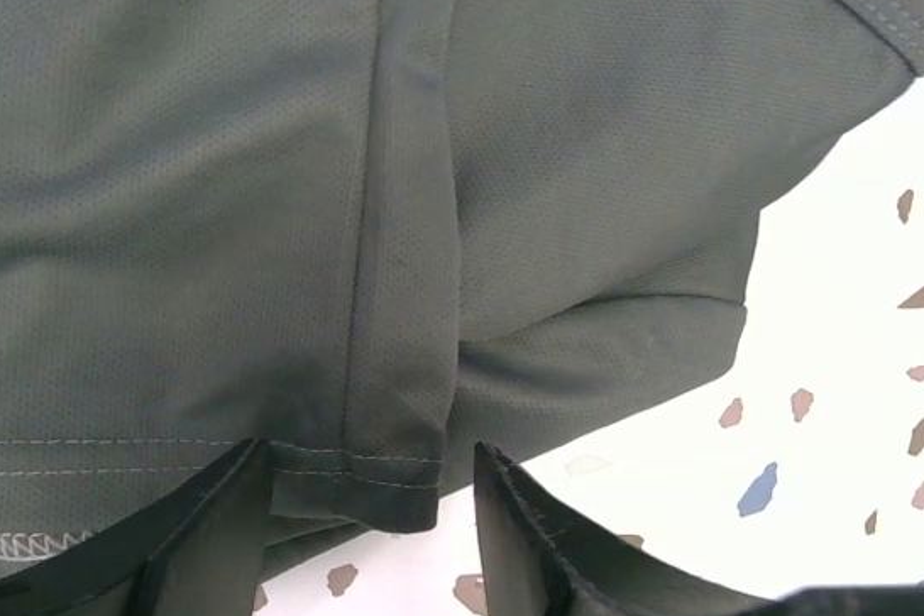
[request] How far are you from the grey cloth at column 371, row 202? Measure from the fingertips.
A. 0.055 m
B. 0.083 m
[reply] A
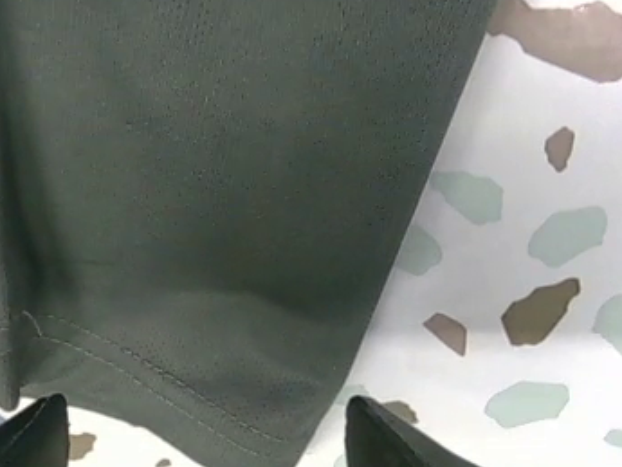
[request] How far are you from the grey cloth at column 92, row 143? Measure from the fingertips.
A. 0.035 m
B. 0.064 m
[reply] B
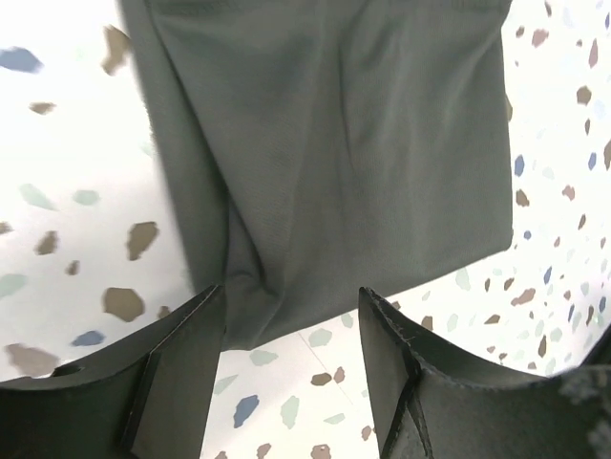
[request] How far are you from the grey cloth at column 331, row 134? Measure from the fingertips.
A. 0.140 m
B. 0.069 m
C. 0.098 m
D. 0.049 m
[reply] C
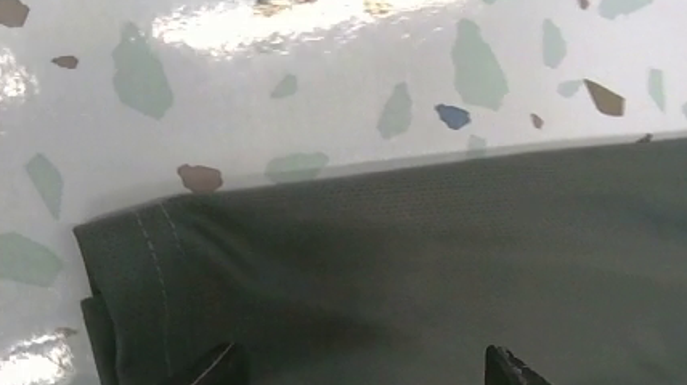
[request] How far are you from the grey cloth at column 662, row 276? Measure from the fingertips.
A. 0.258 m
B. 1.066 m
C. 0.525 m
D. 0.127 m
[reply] D
